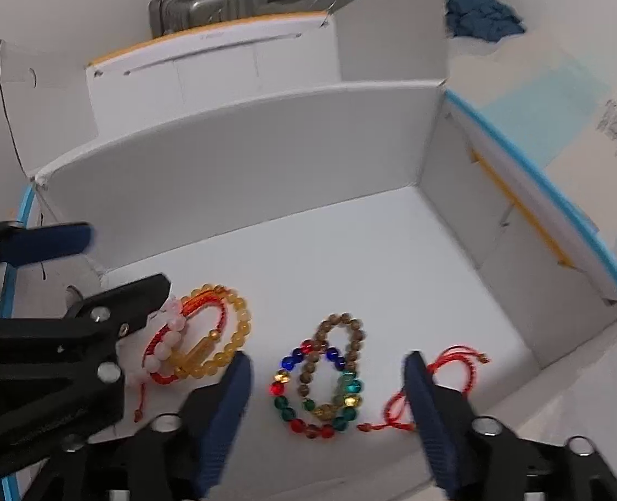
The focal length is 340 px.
Question: Estimate the camera's range to the spot at (292, 268). (Unit: inches) Digits only.
Answer: 10.9

Question: How far away from the viewer does the spot at (323, 24) sit? (Unit: inches) Digits only.
Answer: 15.9

Question: Is the spot at (86, 75) nearer the camera than the spot at (320, 409) is?
Answer: No.

Question: Please determine how far apart the spot at (285, 422) and the spot at (86, 75) are. (Unit: inches) Digits only.
Answer: 18.1

Question: Does the camera see the spot at (285, 422) from a shorter distance than the spot at (375, 67)?
Answer: Yes.

Question: Can you tell how far the spot at (105, 101) is from the camera? (Unit: inches) Digits only.
Answer: 13.8

Question: Length of the straight line joining the spot at (105, 101) and the spot at (375, 67)? (Unit: inches) Digits only.
Answer: 13.4

